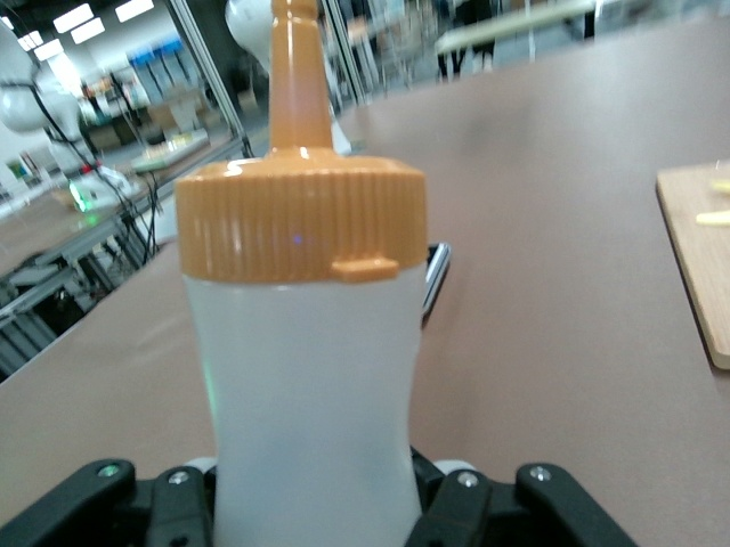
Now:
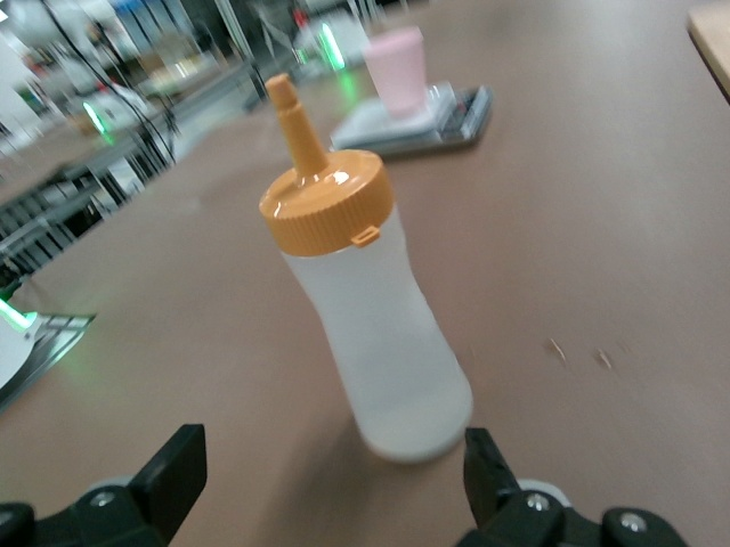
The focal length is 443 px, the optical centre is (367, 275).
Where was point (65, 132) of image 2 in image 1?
[52, 202]
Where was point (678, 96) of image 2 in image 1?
[642, 287]
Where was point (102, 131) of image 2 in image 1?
[84, 211]
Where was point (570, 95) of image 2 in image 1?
[532, 259]
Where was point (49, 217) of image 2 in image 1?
[16, 305]
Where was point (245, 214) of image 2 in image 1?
[178, 380]
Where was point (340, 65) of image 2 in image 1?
hidden
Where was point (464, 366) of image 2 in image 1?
out of view
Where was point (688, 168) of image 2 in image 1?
[649, 417]
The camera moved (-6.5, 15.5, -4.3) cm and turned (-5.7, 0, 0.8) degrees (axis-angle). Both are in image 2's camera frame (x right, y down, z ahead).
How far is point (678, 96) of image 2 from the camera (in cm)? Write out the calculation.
Same point in image 1: (642, 287)
Lens distortion: small
Without the rotation = (642, 287) rotated by (5.7, 0, -0.8) degrees = (643, 239)
Parallax in y = 239 - 96 = 143 px
Pixels from centre = 239 - 275 = -36 px
Depth = (focal length * move down - pixels from centre * move ahead) / parallax = (443 * 15.5 - (-36) * (-4.3)) / 143 = (6866.5 - 154.8) / 143 = 6711.7 / 143 = 46.9 cm
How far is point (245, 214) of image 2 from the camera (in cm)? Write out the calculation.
Same point in image 1: (178, 380)
Lens distortion: small
Without the rotation = (178, 380) rotated by (5.7, 0, -0.8) degrees = (183, 337)
Parallax in y = 337 - 214 = 123 px
Pixels from centre = 337 - 275 = 62 px
Depth = (focal length * move down - pixels from centre * move ahead) / parallax = (443 * 15.5 - 62 * (-4.3)) / 123 = (6866.5 - (-266.6)) / 123 = 7133.1 / 123 = 58.0 cm
